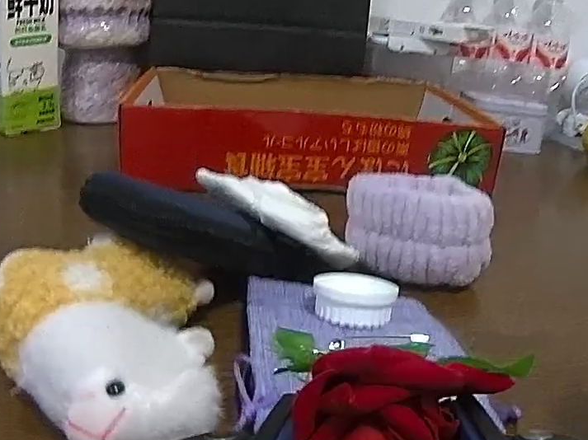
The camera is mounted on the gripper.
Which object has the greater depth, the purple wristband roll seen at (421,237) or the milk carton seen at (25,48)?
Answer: the milk carton
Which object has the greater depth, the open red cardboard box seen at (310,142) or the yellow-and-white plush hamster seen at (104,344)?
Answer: the open red cardboard box
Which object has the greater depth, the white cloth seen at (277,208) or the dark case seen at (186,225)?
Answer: the white cloth
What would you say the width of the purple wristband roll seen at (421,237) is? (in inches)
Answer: 3.5 inches
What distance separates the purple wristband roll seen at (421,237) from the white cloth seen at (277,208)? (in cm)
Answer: 8.8 centimeters
